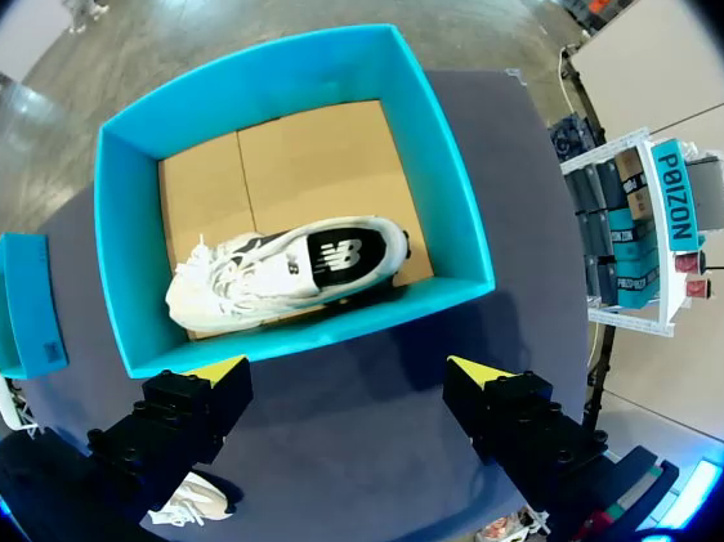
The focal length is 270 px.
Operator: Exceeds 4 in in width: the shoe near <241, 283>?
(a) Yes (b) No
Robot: b
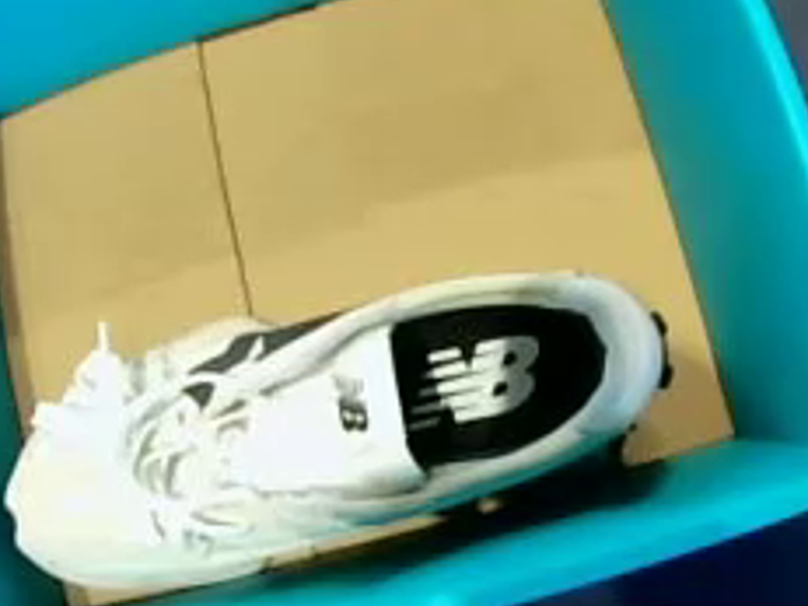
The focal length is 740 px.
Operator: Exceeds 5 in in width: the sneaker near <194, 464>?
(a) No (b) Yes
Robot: a
